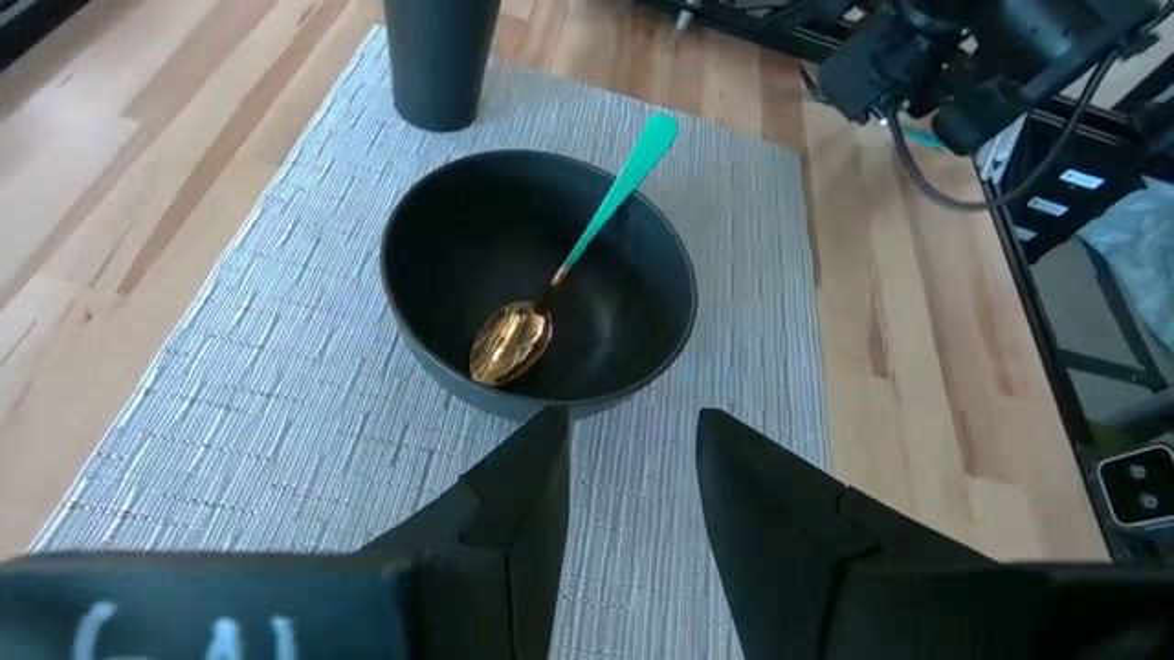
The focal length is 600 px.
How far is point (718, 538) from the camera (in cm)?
9.4
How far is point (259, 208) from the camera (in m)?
0.354
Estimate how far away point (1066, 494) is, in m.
0.394
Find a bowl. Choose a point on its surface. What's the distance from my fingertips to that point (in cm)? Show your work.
Where the fingertips would meet: pixel (646, 439), depth ≈ 11.0 cm
Bowl: pixel (542, 275), depth ≈ 35.5 cm
Ahead = object depth - fingertip depth = 35.5 - 11.0 = 24.5 cm
Right of the fingertips ≈ -4.0 cm
Down from the fingertips ≈ -5.5 cm
Distance = √(ahead² + right² + down²) = √(24.5² + (-4.0)² + (-5.5)²) = 25.4 cm
